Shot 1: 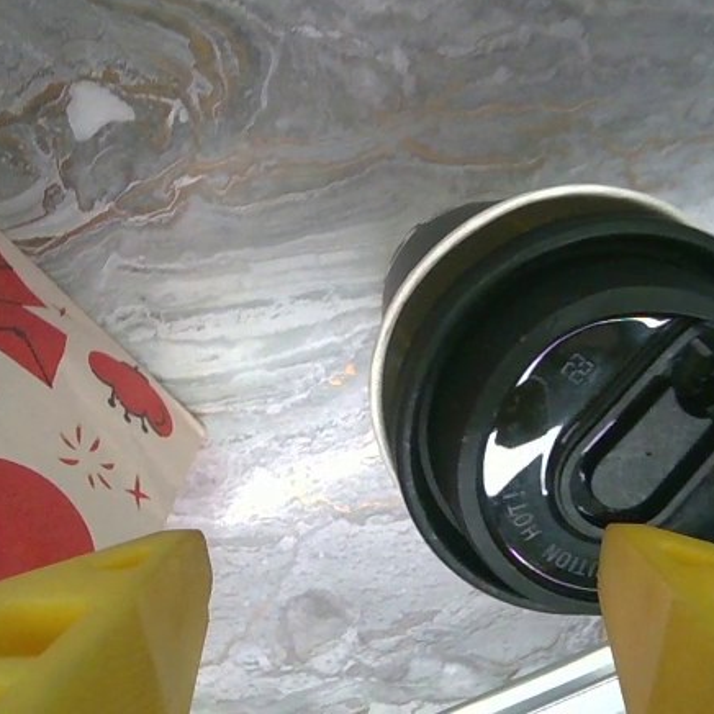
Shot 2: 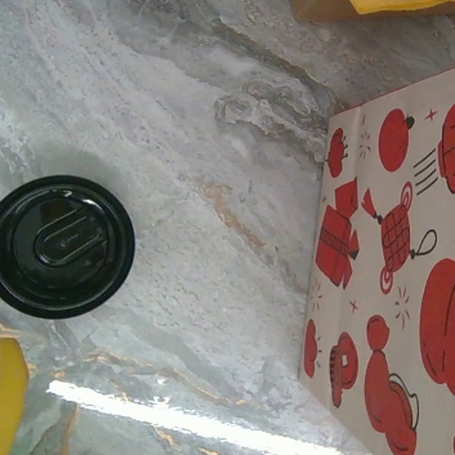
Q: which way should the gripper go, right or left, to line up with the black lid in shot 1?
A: Right
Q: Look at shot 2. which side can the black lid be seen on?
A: Left
